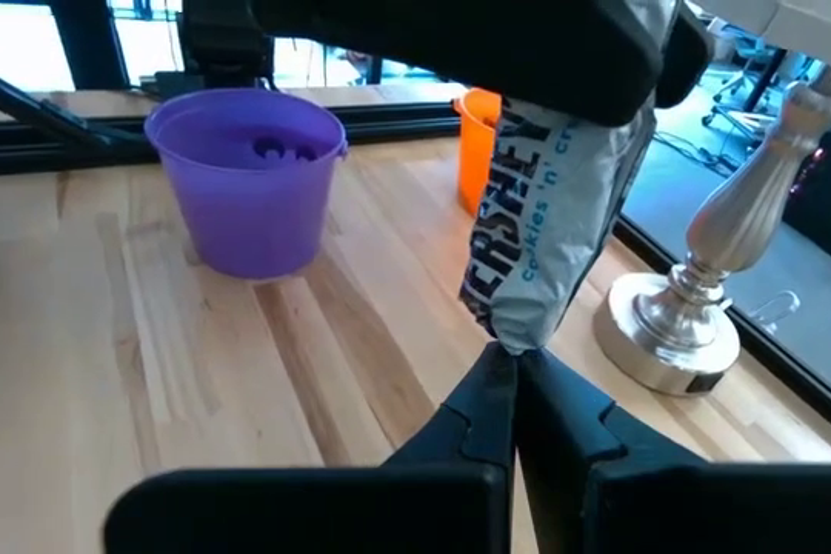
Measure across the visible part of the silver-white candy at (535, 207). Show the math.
Physical size: about 2.5 cm
Edges: (488, 190), (610, 234)
Size in the image = sqrt((610 - 488)^2 + (234 - 190)^2) = 130 px
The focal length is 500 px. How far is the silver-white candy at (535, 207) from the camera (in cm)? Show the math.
Depth = focal length * physical size / size in the image = 500 * 2.5 / 130 = 9.6 cm
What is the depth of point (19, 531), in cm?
26.4
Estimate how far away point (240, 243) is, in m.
0.407
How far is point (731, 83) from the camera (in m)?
3.812
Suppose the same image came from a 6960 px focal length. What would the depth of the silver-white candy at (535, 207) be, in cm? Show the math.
Depth = focal length * physical size / size in the image = 6960 * 2.5 / 130 = 133.8 cm
